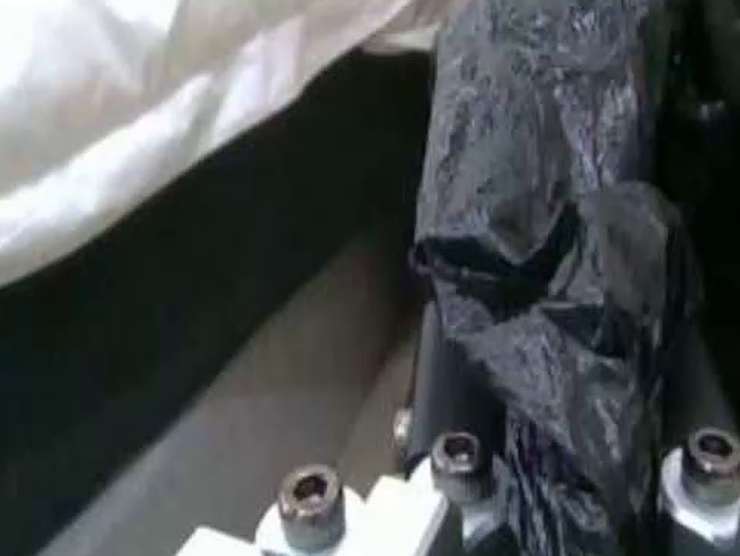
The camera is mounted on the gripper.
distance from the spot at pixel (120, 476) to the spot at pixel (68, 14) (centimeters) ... 21.7
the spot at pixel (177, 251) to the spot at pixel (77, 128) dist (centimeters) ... 12.6
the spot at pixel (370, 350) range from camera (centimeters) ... 84.1
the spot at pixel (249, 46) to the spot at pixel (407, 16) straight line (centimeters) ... 21.6
